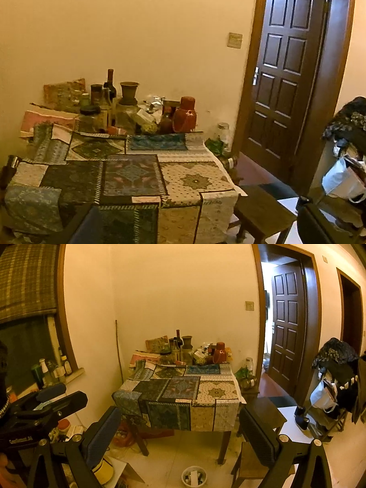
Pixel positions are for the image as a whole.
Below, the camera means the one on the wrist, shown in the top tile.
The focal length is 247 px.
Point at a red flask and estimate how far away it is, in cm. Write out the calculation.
Pixel: (185, 119)
Edges: (184, 96), (184, 132)
Size in pixels = 132 - 96 = 36 px
Physical size ~ 15.5 cm
Depth = focal length * physical size / size in pixels = 247 * 15.5 / 36 = 106.3 cm
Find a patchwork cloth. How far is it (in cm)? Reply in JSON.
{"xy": [122, 184], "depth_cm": 72.5}
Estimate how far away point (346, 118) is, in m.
1.624
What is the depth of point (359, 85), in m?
1.676
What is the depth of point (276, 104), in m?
2.215
